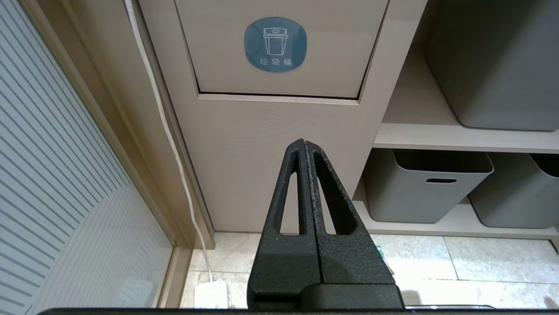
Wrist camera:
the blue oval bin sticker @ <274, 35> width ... 3.9 in
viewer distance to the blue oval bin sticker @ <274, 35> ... 17.3 in
